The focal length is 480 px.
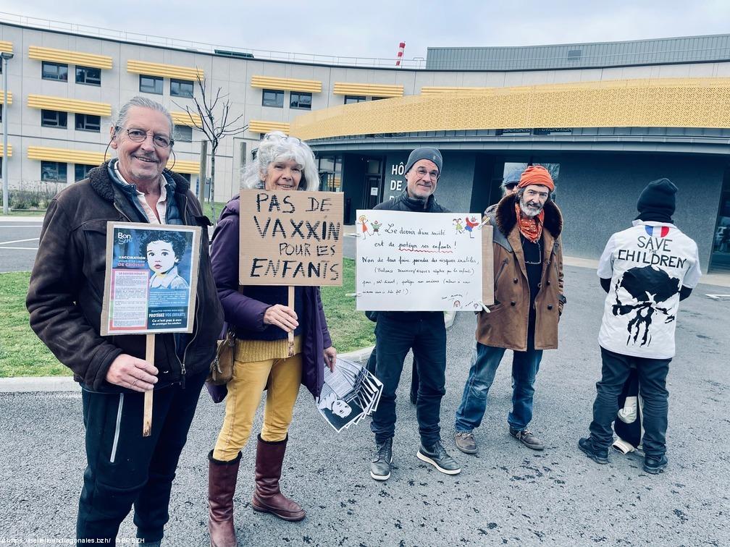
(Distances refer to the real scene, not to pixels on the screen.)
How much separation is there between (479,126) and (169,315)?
1706cm

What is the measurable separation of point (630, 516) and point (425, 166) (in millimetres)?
2626

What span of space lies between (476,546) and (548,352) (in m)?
4.21

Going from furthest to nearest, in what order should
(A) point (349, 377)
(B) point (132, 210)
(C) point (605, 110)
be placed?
(C) point (605, 110) → (A) point (349, 377) → (B) point (132, 210)

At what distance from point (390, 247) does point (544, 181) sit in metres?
1.31

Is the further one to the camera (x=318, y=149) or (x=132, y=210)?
(x=318, y=149)

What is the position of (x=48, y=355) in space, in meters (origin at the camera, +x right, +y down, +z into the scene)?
(-3.25, 0.84, 4.89)

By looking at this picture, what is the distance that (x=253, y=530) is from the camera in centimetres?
269

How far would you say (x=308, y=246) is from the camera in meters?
2.69

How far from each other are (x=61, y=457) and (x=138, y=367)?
78.4 inches

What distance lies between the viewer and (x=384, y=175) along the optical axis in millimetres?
23969

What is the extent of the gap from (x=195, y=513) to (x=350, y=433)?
4.73 feet

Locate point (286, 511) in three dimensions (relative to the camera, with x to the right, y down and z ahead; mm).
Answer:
(-458, 1392, 2785)

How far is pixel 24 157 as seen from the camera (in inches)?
1304

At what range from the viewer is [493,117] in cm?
1708

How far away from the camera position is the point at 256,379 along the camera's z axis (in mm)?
2547

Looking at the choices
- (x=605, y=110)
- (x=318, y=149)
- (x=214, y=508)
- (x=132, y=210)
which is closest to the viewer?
(x=132, y=210)

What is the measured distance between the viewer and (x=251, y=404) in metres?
2.57

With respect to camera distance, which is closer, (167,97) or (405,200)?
(405,200)

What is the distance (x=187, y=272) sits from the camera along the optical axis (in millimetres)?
2027

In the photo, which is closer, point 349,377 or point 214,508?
point 214,508

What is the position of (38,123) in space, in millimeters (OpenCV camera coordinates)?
(-22581, -10378, 32969)

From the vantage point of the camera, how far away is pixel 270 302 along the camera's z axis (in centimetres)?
267
